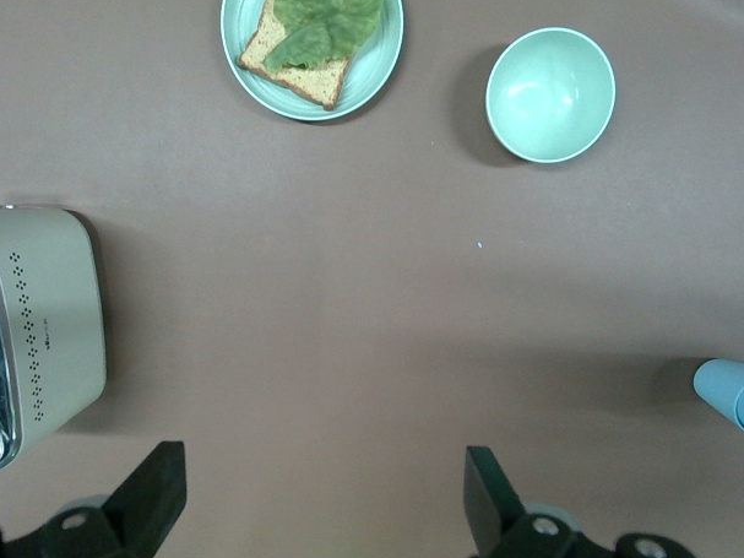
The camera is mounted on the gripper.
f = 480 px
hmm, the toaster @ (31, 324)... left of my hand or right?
left

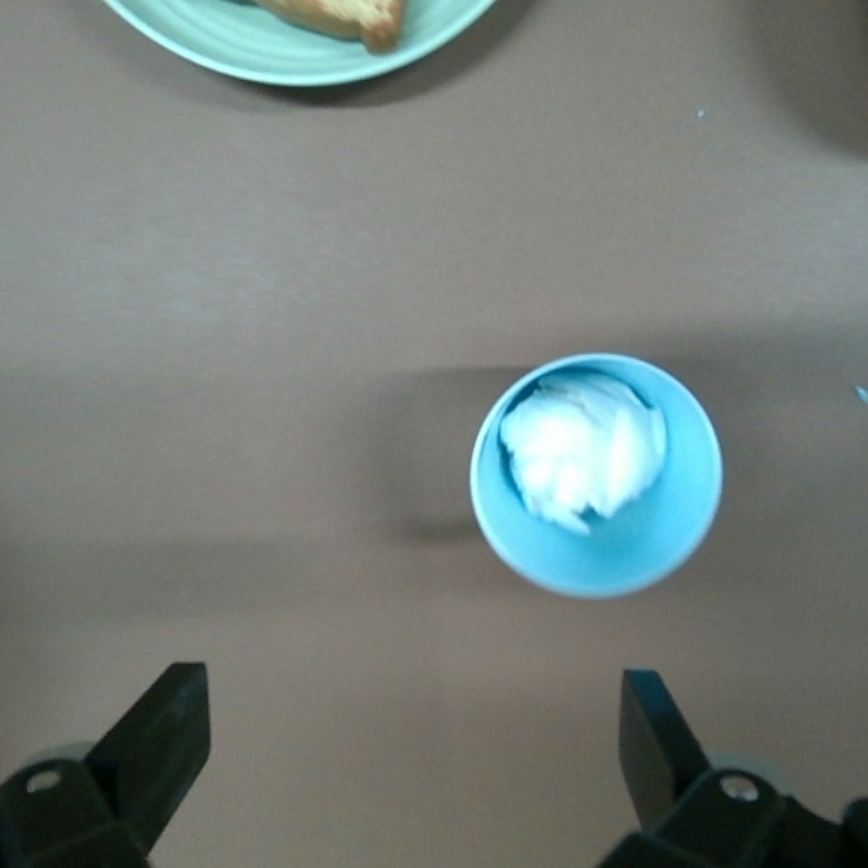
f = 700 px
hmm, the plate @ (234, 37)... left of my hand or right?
left

